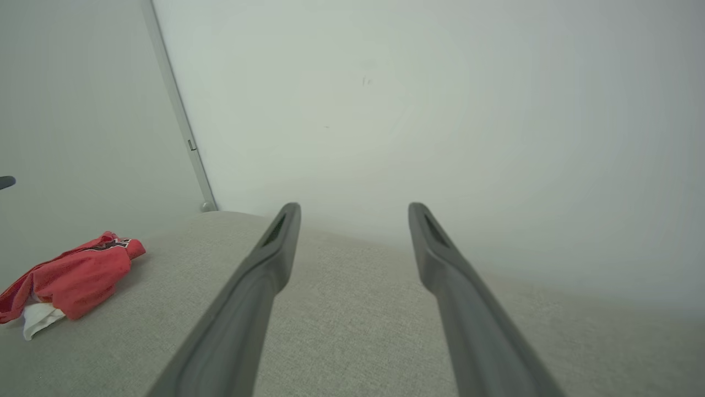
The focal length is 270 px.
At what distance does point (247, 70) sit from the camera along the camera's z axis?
26.38 inches

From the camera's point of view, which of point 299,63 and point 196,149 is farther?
point 196,149

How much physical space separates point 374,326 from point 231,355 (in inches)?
10.13

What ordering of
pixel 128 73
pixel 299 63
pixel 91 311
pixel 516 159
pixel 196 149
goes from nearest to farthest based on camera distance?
pixel 91 311
pixel 516 159
pixel 299 63
pixel 128 73
pixel 196 149

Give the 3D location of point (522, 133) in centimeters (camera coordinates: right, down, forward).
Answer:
(27.4, -9.8, 42.5)

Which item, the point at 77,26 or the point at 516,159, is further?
the point at 77,26

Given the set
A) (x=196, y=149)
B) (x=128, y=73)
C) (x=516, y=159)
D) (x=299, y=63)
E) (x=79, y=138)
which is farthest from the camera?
(x=196, y=149)

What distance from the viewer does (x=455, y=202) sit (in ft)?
1.723

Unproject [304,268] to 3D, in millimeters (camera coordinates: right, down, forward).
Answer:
(-68, 107, 389)

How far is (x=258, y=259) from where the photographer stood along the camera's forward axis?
0.080m

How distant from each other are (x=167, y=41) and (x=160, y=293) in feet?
2.586

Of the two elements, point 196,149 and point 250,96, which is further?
point 196,149

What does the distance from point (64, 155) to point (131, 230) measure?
0.260 metres

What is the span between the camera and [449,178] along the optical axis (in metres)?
0.513

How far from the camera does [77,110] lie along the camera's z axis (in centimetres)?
63.9

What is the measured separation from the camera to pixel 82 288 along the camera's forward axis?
33.1 cm

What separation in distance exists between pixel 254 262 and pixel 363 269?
31.7cm

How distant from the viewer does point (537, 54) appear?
380mm

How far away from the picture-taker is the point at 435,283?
8.2 cm

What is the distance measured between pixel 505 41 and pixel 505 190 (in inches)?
9.38

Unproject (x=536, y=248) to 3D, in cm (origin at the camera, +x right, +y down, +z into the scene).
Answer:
(33.5, 9.8, 48.0)

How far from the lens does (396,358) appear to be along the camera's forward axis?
0.251m

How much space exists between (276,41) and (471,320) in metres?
0.679
